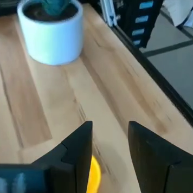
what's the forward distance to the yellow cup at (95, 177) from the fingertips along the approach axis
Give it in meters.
~0.059m
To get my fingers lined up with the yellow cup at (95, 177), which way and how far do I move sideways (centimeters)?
Left 1.2cm
